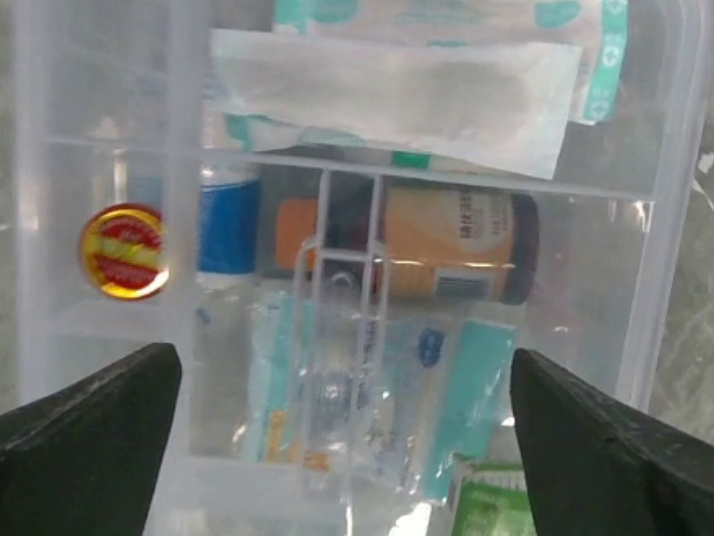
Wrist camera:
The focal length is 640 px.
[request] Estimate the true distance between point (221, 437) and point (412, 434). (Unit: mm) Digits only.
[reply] 90
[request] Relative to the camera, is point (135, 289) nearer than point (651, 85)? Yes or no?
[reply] yes
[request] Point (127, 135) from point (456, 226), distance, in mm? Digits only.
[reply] 145
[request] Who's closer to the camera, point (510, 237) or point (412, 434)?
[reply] point (510, 237)
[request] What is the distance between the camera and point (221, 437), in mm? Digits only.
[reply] 297
